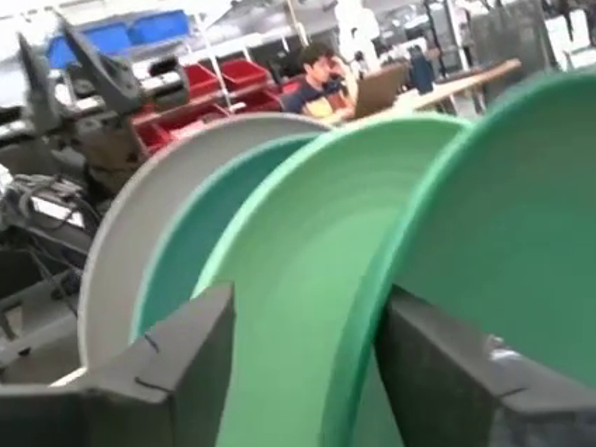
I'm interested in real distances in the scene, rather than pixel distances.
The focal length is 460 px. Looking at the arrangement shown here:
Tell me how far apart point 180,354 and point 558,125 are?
0.136 m

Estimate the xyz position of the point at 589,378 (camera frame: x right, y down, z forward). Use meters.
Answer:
(0.104, 0.055, 0.171)

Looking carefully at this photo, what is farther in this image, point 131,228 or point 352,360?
point 131,228

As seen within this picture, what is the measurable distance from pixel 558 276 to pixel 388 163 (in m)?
0.073

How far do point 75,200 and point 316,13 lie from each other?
5.153 m

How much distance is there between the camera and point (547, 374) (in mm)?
66

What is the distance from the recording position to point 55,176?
0.513 meters

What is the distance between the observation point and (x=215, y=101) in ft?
11.801

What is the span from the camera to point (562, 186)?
0.156 m

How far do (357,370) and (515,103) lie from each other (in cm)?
8.9

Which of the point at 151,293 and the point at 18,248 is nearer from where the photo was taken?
the point at 151,293

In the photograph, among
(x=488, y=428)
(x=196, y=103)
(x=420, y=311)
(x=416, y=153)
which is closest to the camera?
(x=488, y=428)

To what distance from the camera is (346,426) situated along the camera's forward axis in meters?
0.096

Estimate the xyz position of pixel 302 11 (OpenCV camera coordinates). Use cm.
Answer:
(4.6, -234.3, 500.3)

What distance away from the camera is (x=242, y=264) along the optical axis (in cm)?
16.3

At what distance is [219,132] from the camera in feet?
0.887

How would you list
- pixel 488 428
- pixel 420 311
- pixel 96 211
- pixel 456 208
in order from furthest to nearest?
1. pixel 96 211
2. pixel 456 208
3. pixel 420 311
4. pixel 488 428

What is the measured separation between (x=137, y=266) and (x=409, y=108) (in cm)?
239.7

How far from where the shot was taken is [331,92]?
9.520 feet

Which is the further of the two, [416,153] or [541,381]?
[416,153]

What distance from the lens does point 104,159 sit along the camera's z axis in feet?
1.354

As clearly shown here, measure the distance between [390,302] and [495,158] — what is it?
0.068 m

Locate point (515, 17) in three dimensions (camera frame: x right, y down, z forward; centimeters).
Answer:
(156.2, -149.2, 338.4)
